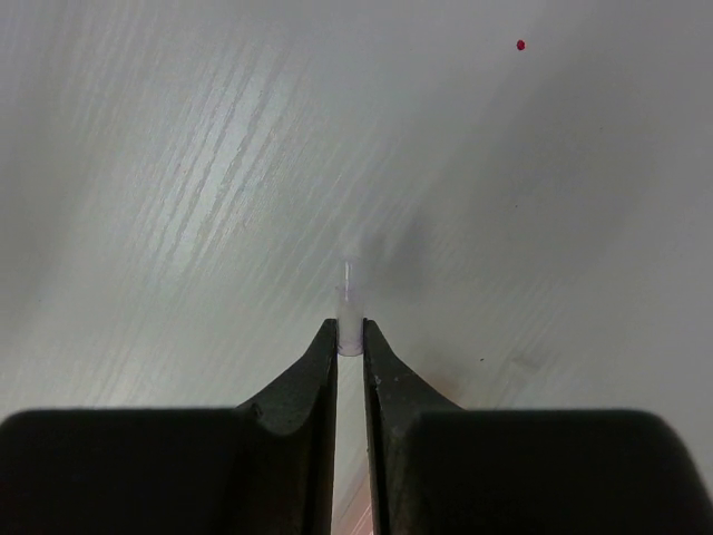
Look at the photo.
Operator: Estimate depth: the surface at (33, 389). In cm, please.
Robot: Its depth is about 18.3cm.
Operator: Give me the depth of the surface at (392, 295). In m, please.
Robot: That's 0.165m.
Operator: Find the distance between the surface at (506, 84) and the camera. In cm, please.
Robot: Approximately 14.0cm.
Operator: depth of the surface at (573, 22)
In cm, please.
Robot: Its depth is about 13.4cm.
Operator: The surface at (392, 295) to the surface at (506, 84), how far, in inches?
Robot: I get 3.2in.
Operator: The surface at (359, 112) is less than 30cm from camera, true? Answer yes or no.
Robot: yes
